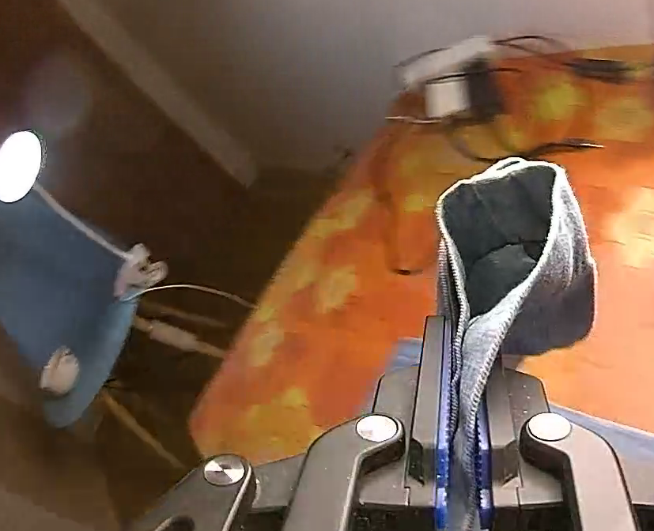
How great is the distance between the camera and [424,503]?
67 millimetres

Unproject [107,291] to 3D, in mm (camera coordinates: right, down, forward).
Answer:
(-514, 71, 1053)

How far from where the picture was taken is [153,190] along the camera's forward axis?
177.9 centimetres

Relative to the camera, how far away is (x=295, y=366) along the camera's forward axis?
555mm

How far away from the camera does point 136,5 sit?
1182mm

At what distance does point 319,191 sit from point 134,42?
32.52 inches

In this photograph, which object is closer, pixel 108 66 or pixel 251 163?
pixel 108 66

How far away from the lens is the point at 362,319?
51.6cm

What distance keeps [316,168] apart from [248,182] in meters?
0.544

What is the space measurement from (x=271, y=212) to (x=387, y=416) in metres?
1.569

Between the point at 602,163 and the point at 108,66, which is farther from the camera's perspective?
the point at 108,66

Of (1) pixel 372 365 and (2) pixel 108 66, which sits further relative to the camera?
(2) pixel 108 66

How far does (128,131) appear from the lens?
1.663 m

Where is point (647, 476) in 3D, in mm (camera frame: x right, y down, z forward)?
(45, 33, 57)

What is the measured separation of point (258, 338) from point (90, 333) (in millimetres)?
582

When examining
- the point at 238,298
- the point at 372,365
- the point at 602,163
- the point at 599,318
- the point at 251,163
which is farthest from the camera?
the point at 251,163

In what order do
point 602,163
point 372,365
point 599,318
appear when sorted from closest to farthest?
point 599,318
point 602,163
point 372,365

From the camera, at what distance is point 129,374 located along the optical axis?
162.4 cm

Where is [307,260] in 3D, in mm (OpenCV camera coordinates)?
(-27, -7, 659)

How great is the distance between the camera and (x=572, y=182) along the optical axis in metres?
0.400

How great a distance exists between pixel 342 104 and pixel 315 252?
459mm

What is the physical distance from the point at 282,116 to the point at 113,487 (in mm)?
1352

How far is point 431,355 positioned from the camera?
0.312 feet
